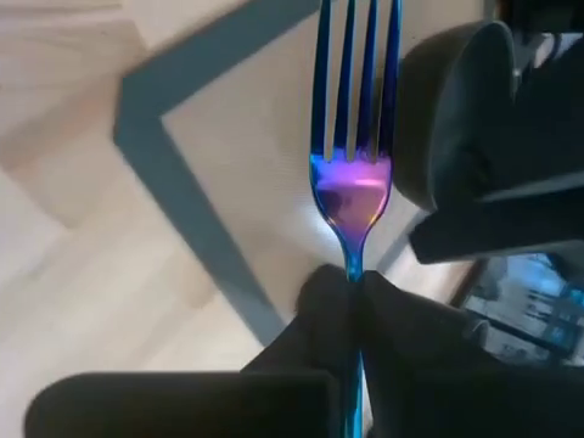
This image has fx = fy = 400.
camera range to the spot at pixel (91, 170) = 19cm.
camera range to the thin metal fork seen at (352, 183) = 11cm.
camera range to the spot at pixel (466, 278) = 64cm.
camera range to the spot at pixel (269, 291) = 30cm.
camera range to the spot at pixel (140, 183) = 20cm.
